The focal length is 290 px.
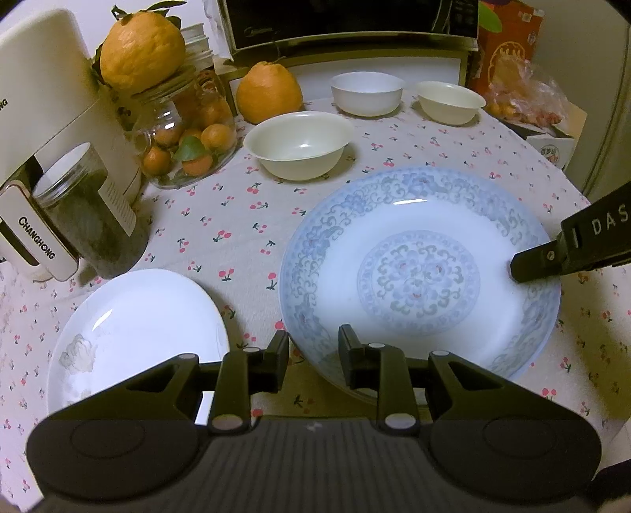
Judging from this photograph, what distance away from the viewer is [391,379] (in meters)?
0.077

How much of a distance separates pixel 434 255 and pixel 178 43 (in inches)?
12.30

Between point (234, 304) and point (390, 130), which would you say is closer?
point (234, 304)

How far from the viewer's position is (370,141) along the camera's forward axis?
331mm

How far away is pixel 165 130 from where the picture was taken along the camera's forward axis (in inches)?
10.91

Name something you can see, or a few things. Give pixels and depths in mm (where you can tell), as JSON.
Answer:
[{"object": "white bowl", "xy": [366, 92]}, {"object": "microwave", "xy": [347, 19], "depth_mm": 314}, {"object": "white appliance", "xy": [51, 118]}, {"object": "dark-filled jar", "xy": [91, 212], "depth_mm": 190}, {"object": "large citrus", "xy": [268, 92], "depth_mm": 334}, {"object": "small cream bowl", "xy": [449, 100]}]

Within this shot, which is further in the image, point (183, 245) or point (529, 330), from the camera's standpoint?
point (183, 245)

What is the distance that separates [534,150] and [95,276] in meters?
0.574

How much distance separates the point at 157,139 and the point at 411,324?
324mm

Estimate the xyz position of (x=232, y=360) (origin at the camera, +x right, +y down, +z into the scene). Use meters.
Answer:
(-0.026, 0.030, 0.088)

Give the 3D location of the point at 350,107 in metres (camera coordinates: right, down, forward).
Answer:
(0.052, -0.221, 0.359)

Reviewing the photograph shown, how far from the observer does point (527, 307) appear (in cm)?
15.1

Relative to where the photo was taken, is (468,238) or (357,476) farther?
(468,238)

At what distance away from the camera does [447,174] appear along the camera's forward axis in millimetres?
203

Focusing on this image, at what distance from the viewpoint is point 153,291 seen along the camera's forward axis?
0.648 ft

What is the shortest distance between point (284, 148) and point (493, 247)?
9.48 inches

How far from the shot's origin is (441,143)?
32.1cm

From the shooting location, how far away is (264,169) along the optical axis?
307 mm
